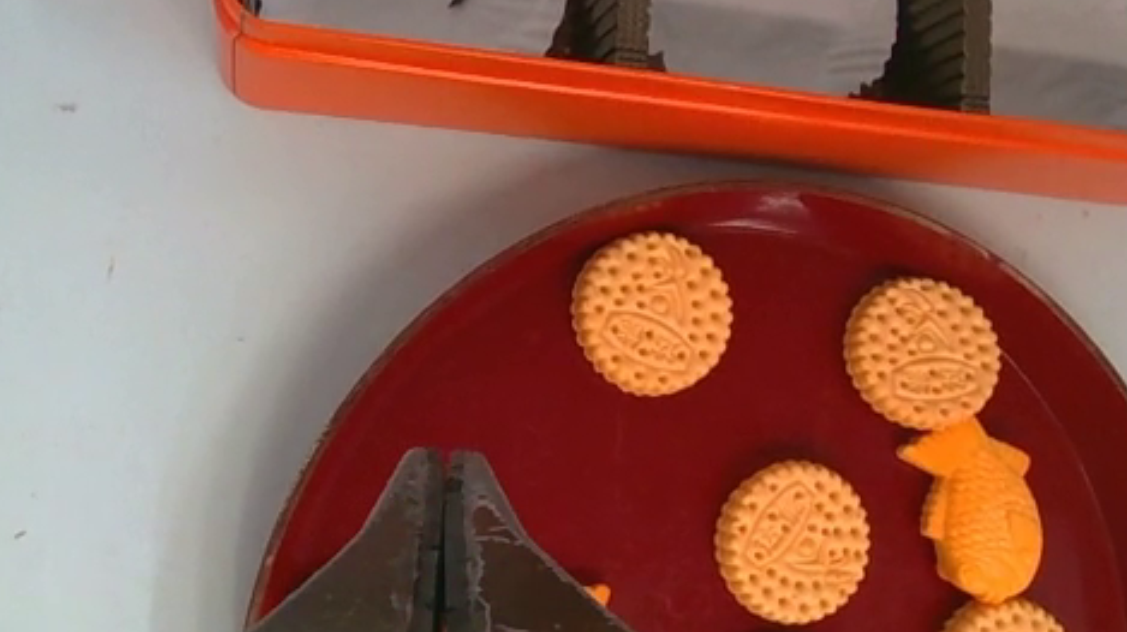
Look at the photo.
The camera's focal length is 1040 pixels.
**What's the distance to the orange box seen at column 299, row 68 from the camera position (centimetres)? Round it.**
around 26 centimetres

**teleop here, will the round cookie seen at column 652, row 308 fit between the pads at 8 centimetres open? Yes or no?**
yes

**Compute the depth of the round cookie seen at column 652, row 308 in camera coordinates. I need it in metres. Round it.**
around 0.30 metres

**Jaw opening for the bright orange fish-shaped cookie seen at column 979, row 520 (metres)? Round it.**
around 0.03 metres

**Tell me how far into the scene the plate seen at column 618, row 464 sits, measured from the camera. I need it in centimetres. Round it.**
around 31 centimetres

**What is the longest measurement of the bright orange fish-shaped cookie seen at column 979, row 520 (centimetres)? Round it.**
around 5 centimetres

